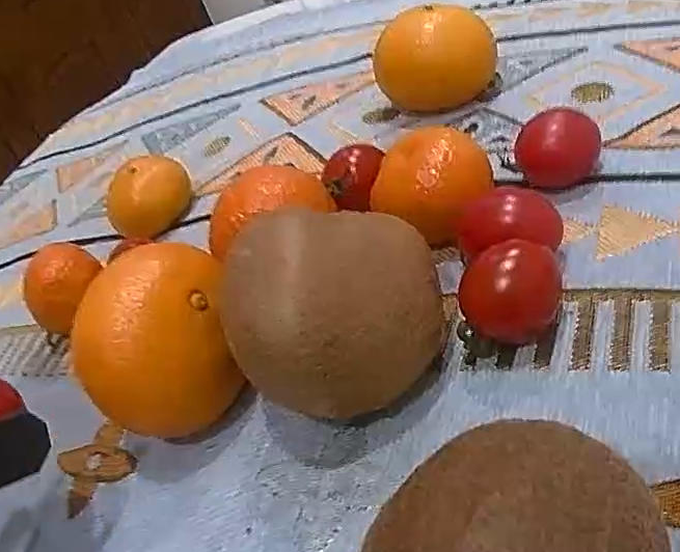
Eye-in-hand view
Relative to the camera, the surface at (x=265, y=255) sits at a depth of 16 cm.
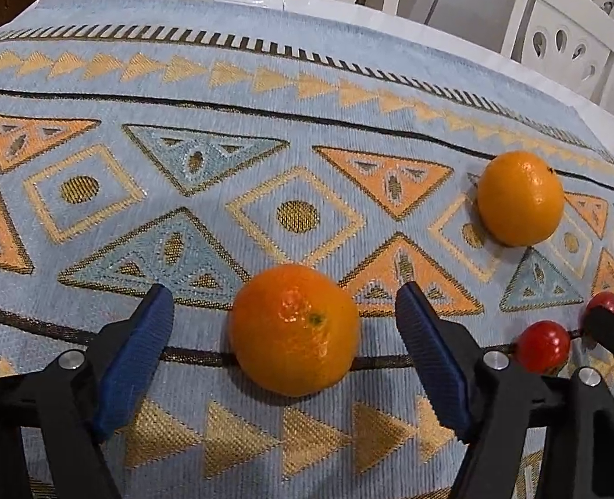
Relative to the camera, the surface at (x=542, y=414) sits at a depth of 6 cm.
